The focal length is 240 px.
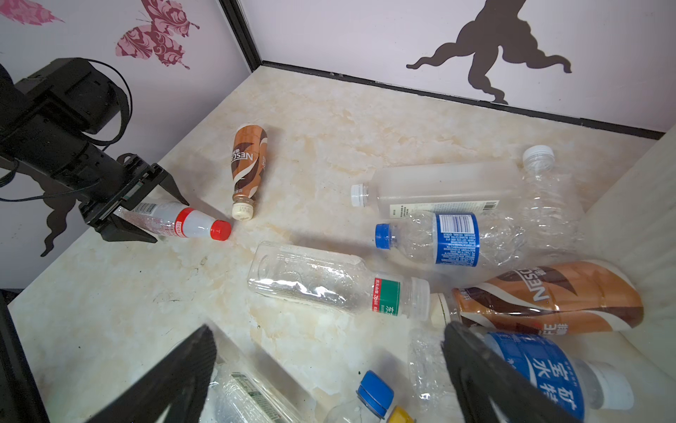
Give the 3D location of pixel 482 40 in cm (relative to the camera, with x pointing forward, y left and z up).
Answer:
(39.6, -26.0, 25.2)

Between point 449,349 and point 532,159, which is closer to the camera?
point 449,349

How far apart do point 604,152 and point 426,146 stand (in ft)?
0.76

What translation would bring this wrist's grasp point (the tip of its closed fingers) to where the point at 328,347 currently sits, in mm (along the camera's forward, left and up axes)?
(185, -2, -112)

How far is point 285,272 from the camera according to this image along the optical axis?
284 mm

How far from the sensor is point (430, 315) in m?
0.26

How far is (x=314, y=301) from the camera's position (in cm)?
28.1

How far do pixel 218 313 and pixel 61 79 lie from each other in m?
0.31

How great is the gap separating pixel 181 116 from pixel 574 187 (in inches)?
30.87

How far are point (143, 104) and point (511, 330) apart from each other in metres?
0.74

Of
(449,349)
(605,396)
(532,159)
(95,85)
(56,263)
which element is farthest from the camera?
(56,263)

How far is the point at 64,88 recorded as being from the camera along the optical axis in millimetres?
259

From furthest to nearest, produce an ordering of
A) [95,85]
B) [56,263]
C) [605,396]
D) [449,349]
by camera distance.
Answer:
[56,263] > [95,85] > [605,396] > [449,349]

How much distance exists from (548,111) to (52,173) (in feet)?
2.36

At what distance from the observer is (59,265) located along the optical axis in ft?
1.44

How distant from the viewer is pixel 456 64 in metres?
0.44

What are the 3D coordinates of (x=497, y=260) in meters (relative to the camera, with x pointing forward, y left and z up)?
(0.253, -0.181, -0.060)

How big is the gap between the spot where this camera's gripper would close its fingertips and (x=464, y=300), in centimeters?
21.0

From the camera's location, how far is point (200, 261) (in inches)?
14.89

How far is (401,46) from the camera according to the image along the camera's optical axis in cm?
47.0

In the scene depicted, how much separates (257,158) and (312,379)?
31.3 centimetres

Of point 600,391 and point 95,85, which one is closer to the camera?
point 600,391

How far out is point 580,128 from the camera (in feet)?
1.18

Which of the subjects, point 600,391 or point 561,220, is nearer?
point 600,391

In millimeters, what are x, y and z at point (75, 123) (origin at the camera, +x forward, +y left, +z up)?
(278, 298, 85)

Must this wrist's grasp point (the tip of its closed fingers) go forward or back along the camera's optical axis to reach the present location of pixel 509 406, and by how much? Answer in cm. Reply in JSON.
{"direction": "back", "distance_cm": 3.2}

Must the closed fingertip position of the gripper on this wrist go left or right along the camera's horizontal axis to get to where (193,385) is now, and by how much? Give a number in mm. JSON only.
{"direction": "left", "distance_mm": 45}
